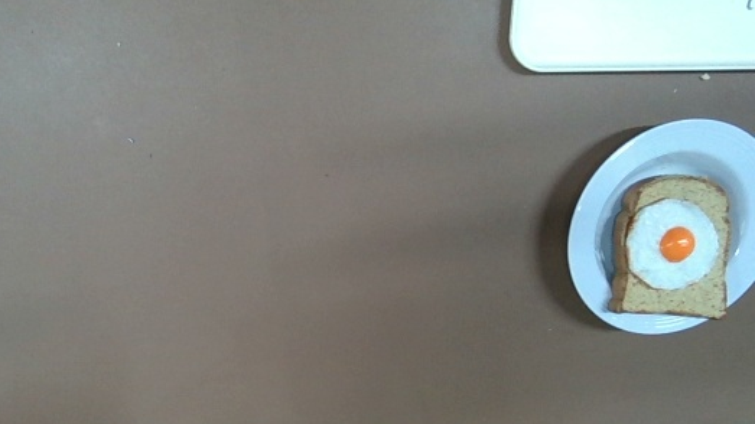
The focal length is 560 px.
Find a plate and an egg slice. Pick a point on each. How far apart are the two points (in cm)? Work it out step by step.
Plate: at (715, 150), depth ≈ 53.5 cm
Egg slice: at (673, 241), depth ≈ 54.4 cm
Gap in the image plane ≈ 9.4 cm
Depth gap = 54.4 − 53.5 = 0.9 cm
Total distance = √(gap in the image plane² + depth gap²) = √(9.4² + 0.9²) = 9.4 cm
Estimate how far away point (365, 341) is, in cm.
60.2
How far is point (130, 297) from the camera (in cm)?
57.1
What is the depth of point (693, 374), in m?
0.641
